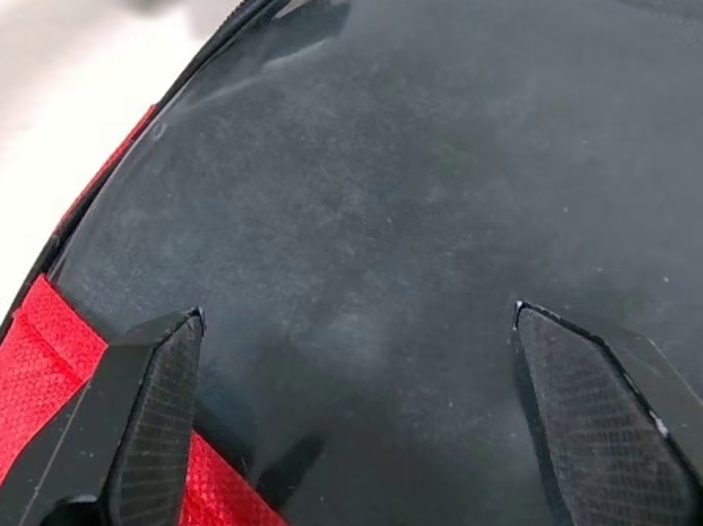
| the paddle at pixel (459, 210) camera range | 132mm |
| the surface at (650, 251) camera range | 126mm |
| the surface at (527, 454) camera range | 108mm |
| the surface at (98, 306) camera range | 124mm |
| the surface at (552, 358) camera range | 97mm |
| the surface at (152, 18) camera range | 208mm |
